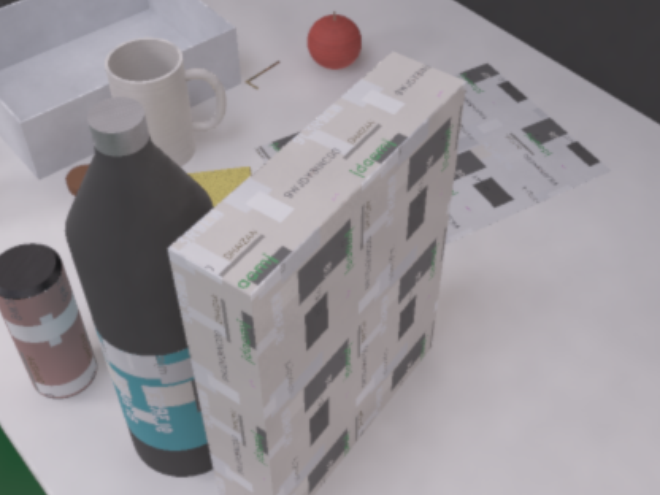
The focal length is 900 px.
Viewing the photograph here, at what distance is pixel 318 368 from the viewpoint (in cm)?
55.9

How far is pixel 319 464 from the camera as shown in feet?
2.11

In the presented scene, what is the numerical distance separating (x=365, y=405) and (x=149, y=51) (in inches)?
16.72

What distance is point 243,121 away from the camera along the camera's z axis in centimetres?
96.2

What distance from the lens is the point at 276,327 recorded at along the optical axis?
18.99 inches

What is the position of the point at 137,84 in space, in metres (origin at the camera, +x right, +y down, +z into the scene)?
(-0.176, -0.148, 0.828)

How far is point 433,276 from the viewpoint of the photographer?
676 mm

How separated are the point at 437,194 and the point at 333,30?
17.08 inches

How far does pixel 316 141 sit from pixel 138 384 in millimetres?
204

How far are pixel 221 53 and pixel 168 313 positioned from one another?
1.606ft

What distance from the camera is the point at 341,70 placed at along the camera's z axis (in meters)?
1.02

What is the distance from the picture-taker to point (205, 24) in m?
1.00

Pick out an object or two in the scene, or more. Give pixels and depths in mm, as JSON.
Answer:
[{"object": "mug", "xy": [162, 92], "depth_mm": 842}]

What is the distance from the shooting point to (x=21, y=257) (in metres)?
0.65

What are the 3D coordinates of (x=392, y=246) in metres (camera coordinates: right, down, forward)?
(0.040, 0.000, 0.575)
